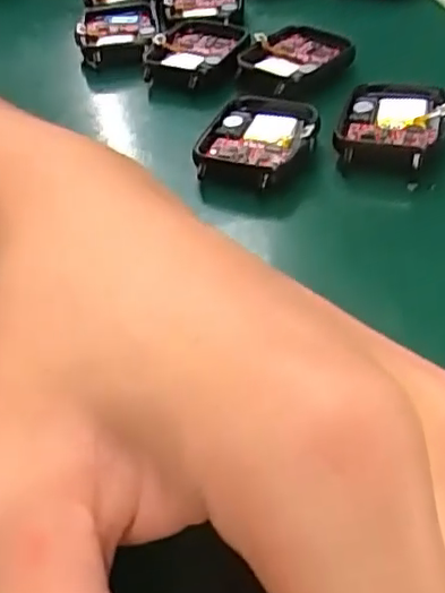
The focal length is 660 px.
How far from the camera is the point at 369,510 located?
0.076 m

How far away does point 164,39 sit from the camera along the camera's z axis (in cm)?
29.6

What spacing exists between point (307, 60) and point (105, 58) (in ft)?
0.304

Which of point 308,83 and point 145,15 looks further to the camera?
point 145,15

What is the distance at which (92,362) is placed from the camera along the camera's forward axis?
0.329 feet

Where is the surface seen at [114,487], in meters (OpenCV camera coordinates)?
(-0.016, 0.029, 0.098)

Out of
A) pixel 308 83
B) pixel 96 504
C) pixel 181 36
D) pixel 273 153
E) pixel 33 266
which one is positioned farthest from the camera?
pixel 181 36

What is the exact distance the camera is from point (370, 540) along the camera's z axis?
2.93 inches

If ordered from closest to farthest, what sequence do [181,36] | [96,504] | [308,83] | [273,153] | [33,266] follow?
1. [96,504]
2. [33,266]
3. [273,153]
4. [308,83]
5. [181,36]

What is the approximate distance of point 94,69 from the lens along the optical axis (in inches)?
12.15

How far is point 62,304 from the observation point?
0.366 ft

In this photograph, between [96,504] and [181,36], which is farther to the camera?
[181,36]

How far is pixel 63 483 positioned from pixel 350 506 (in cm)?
4.4

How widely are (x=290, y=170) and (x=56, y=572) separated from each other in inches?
6.58

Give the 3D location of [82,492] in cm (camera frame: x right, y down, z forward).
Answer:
(-2.1, 2.9, 9.6)

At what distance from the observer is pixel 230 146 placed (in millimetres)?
238

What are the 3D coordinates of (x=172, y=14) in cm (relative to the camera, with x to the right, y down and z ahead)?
(-2.4, -13.4, 32.2)

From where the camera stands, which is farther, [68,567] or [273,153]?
[273,153]

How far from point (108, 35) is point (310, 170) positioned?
0.438 feet

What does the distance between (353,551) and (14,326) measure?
0.069 m

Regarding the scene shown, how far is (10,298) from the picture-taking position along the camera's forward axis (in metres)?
0.119

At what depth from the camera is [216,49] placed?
0.293m
